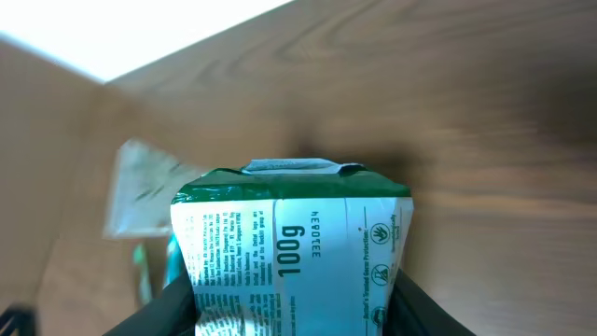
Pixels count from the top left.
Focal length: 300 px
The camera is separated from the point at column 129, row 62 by 793 mm.
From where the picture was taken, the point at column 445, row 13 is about 341 mm away.
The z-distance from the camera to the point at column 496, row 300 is 249 mm.
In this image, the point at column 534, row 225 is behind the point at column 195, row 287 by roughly 178 mm.
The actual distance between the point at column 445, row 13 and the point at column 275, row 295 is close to 383 mm.
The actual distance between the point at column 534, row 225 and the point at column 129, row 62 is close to 899 mm.
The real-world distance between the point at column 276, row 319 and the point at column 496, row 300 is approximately 260 mm.
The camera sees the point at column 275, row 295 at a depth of 67 mm.
